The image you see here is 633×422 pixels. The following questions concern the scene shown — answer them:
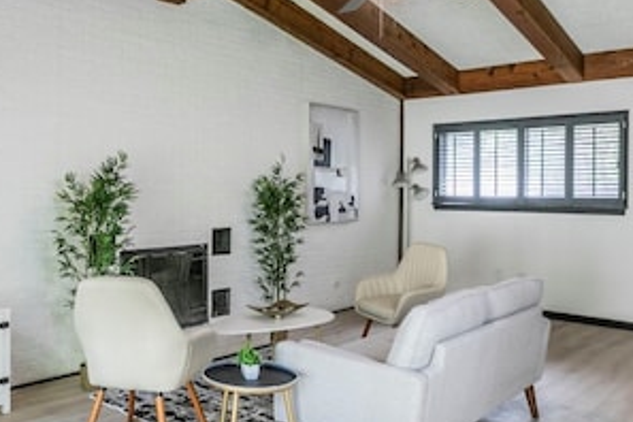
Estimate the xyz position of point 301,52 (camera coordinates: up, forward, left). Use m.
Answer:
(1.69, 7.00, 0.20)

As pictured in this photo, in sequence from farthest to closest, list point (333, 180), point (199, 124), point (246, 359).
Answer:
point (333, 180) > point (199, 124) > point (246, 359)

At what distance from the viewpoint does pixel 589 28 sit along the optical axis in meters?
6.62

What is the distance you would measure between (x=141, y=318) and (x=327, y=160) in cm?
440

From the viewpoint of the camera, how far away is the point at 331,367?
329 centimetres

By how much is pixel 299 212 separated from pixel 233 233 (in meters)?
0.79

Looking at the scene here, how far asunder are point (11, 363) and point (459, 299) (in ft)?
9.54

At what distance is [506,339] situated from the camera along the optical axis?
12.6 ft

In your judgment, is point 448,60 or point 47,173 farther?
point 448,60

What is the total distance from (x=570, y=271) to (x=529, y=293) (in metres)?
3.54

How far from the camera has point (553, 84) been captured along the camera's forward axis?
296 inches

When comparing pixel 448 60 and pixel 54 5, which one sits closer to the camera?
pixel 54 5

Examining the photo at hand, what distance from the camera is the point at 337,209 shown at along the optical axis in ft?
24.7

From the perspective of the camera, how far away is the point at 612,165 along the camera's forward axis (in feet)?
23.9

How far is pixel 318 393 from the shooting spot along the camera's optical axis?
3.34 m

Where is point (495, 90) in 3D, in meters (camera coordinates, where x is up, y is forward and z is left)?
(1.36, 7.87, -1.91)

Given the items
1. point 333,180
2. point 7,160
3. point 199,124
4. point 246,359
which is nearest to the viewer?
point 246,359

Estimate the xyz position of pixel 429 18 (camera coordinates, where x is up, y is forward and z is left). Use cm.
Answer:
(189, 670, -104)

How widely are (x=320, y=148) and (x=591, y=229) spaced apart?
2.82m

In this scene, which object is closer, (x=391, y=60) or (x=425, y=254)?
(x=425, y=254)

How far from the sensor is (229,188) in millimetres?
6098

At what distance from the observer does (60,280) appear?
4.54 m

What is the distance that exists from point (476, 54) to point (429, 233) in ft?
7.34
